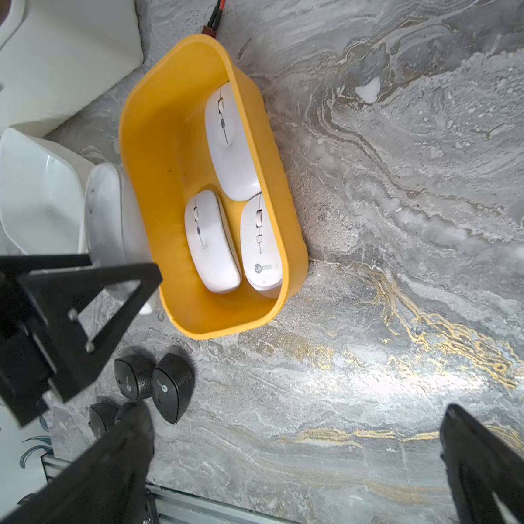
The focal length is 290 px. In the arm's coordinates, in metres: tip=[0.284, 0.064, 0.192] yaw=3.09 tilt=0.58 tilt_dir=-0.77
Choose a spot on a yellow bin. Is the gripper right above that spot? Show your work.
Yellow bin: at (163, 143)
Where the gripper would land: (396, 300)
Error right in the picture ~ -0.266 m
Error up in the picture ~ 0.151 m
Picture right, in the arm's axes = (cos(yaw), sin(yaw)) = (cos(3.09), sin(3.09)) = (-0.999, 0.052)
Picture up, in the arm's axes = (-sin(yaw), cos(yaw)) = (-0.052, -0.999)
Move = error right * picture right + error up * picture up = -0.266 * (-0.999, 0.052) + 0.151 * (-0.052, -0.999) = (0.258, -0.165) m
Target = tip + move = (0.284, 0.064) + (0.258, -0.165) = (0.542, -0.101) m
Length of the move = sqrt(0.258**2 + (-0.165)**2) = 0.306 m
Lined up (within 0.02 m)? 0.306 >= 0.02, so no
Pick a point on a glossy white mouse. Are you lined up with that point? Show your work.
Glossy white mouse: at (259, 248)
Where the gripper would land: (396, 300)
Error right in the picture ~ -0.121 m
Error up in the picture ~ 0.042 m
Picture right, in the arm's axes = (cos(yaw), sin(yaw)) = (cos(3.09), sin(3.09)) = (-0.999, 0.052)
Picture up, in the arm's axes = (-sin(yaw), cos(yaw)) = (-0.052, -0.999)
Move = error right * picture right + error up * picture up = -0.121 * (-0.999, 0.052) + 0.042 * (-0.052, -0.999) = (0.119, -0.048) m
Target = tip + move = (0.284, 0.064) + (0.119, -0.048) = (0.403, 0.016) m
Length of the move = sqrt(0.119**2 + (-0.048)**2) = 0.128 m
Lined up (within 0.02 m)? 0.128 >= 0.02, so no
